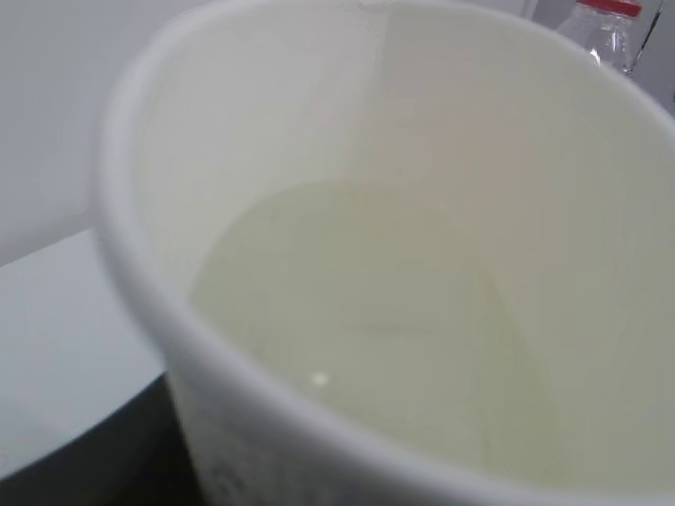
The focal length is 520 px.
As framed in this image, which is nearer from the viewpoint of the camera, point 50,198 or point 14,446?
point 14,446

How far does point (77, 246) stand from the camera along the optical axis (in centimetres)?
31.4

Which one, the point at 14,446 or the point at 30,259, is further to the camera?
the point at 30,259

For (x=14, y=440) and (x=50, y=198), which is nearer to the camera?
(x=14, y=440)

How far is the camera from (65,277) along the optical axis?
286 millimetres

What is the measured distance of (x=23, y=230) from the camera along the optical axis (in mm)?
290

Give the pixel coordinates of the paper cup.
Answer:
(422,211)

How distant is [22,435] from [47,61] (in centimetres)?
17.4

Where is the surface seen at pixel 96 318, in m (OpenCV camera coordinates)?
(-0.122, 0.042, 0.265)

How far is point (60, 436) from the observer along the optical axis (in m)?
0.208

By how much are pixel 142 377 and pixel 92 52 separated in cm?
17.1

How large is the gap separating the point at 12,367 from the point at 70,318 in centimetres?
3.6

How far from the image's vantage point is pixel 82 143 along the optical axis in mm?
296

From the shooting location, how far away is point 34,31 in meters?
0.247

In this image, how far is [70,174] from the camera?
29.9 cm

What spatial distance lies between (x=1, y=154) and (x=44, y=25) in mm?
67

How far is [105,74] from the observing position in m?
0.289

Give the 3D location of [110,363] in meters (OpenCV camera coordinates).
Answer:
(-0.106, 0.059, 0.243)
